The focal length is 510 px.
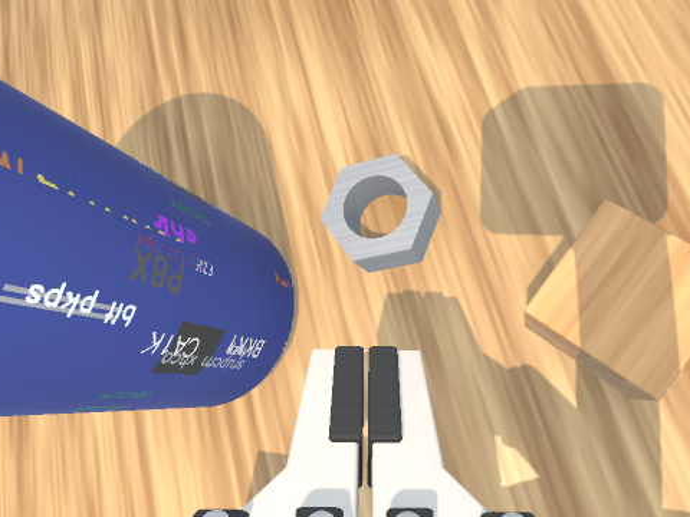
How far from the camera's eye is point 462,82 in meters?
0.18

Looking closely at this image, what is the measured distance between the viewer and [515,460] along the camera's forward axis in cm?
14.4

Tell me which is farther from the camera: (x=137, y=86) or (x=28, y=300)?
(x=137, y=86)

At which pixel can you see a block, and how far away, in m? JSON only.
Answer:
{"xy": [631, 302], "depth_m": 0.113}

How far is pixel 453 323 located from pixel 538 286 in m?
0.03

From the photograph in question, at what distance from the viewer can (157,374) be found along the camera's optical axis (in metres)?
0.12

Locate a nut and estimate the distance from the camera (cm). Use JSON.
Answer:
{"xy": [367, 190], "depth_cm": 17.0}

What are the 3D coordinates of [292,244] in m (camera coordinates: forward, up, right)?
(0.185, 0.005, -0.019)

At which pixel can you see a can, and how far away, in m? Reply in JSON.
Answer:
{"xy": [68, 264], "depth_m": 0.091}

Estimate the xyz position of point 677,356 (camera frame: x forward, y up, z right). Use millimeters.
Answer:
(108, -21, 72)

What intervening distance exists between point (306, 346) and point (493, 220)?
0.246 feet

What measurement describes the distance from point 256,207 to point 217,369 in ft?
0.23

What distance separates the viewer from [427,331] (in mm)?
161

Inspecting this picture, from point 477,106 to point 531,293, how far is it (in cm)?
6.7

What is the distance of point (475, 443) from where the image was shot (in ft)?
0.49

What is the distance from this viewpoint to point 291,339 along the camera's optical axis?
17.6cm

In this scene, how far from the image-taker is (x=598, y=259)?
0.387ft

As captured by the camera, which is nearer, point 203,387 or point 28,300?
point 28,300

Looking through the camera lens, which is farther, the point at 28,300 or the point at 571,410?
the point at 571,410

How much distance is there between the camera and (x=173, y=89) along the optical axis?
0.22 meters
